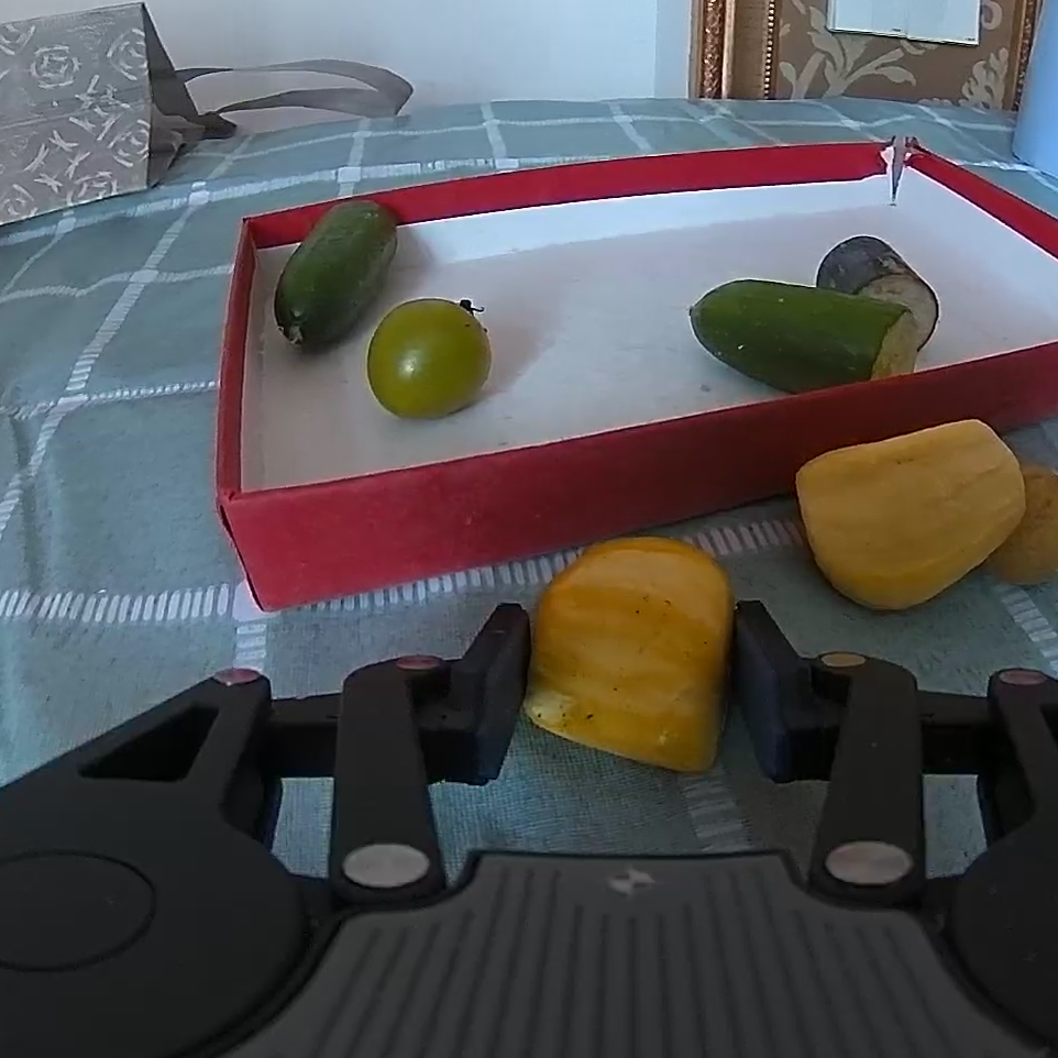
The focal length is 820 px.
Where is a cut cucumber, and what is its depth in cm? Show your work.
Position in the image: (788, 337)
Edge pixels: (690, 322), (915, 357)
Span in the image = sqrt((915 - 690)^2 + (357 - 322)^2) = 228 px
Real span: about 7.0 cm
Distance = focal length * real span / span in the image = 820 * 7.0 / 228 = 25.2 cm
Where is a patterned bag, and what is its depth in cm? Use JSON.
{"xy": [6, 123], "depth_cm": 36.5}
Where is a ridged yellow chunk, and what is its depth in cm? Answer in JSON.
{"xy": [628, 664], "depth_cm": 13.0}
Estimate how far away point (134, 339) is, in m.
0.281
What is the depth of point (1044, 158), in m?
0.521
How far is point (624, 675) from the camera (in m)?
0.130
